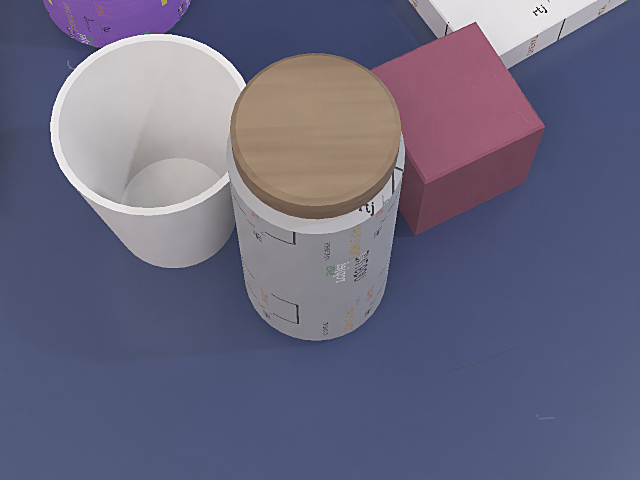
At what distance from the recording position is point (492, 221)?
55.7 cm

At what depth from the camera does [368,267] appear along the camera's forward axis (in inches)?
18.46

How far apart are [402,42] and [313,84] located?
184 mm

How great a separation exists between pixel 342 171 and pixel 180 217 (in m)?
0.092

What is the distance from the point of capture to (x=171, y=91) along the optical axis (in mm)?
521

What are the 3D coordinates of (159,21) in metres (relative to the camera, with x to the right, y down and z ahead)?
(-0.075, -0.102, 0.577)

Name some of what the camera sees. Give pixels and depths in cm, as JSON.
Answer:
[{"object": "jar", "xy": [315, 192], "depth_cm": 40.3}, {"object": "block", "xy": [458, 126], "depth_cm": 51.1}]

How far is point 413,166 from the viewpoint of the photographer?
1.661ft

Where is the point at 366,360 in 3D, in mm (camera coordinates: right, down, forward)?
(20, 52, 533)

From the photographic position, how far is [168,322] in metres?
0.539

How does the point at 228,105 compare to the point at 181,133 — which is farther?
the point at 181,133

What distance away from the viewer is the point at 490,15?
1.882 feet

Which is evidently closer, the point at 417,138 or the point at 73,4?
the point at 417,138

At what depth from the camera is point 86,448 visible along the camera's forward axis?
20.40 inches

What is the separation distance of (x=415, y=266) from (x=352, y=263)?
0.100 meters

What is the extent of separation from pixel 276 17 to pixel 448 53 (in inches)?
4.27

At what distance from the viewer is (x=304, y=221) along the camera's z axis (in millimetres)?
417

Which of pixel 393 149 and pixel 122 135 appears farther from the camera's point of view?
pixel 122 135
